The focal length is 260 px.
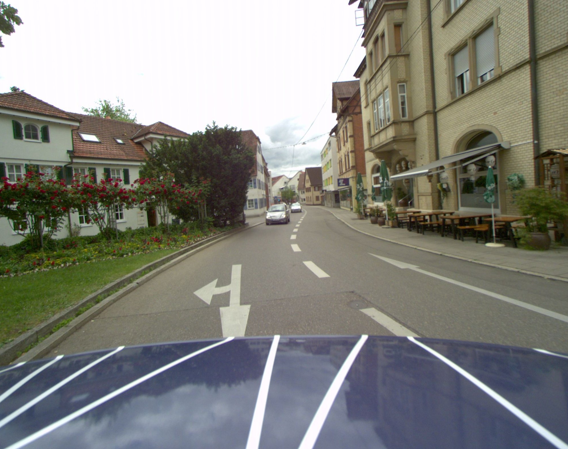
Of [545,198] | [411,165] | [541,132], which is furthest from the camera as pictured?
[411,165]

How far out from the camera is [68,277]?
5821mm

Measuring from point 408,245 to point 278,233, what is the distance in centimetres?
730

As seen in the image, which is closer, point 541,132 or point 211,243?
point 541,132

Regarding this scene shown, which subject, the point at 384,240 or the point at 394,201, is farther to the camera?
the point at 394,201

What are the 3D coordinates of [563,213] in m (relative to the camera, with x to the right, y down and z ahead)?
(6.70, -0.28, 6.44)

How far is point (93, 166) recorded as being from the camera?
17013 millimetres

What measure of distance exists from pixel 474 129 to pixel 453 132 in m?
1.20

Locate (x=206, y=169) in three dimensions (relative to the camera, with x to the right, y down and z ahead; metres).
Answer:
(-4.35, -3.05, 14.04)

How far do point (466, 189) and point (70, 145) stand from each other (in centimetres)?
2313

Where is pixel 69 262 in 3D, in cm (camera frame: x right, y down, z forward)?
(-618, 107, 737)

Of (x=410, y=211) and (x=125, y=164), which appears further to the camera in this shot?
(x=125, y=164)

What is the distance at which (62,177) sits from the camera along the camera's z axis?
15590mm

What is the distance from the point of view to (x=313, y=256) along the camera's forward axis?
824 centimetres

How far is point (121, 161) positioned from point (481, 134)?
21.0 metres

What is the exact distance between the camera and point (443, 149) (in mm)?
11598

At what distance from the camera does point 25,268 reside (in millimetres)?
6341

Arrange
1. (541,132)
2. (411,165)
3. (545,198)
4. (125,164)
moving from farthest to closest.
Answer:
(125,164) → (411,165) → (541,132) → (545,198)

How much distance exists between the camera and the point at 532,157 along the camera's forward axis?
764cm

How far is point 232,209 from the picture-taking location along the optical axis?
51.1 ft

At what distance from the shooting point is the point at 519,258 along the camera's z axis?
22.2 ft

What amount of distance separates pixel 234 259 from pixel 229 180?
675 cm

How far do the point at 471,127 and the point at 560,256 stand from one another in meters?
5.49
